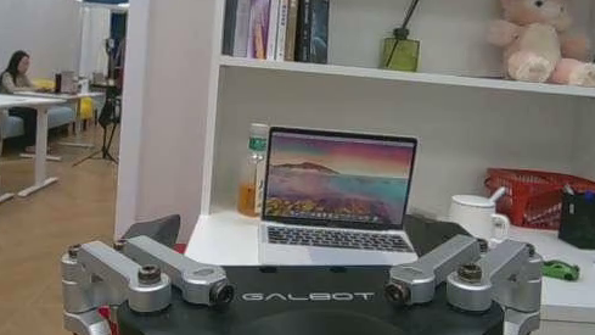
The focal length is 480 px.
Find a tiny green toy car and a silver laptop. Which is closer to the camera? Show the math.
Tiny green toy car: pixel (562, 268), depth ≈ 80.3 cm
Silver laptop: pixel (335, 185), depth ≈ 94.0 cm
Depths: 80.3 < 94.0
Closer: tiny green toy car
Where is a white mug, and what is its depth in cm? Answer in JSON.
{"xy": [473, 211], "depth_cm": 90.3}
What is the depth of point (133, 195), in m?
1.233
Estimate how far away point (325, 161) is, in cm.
92.8
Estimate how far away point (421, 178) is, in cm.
125.2
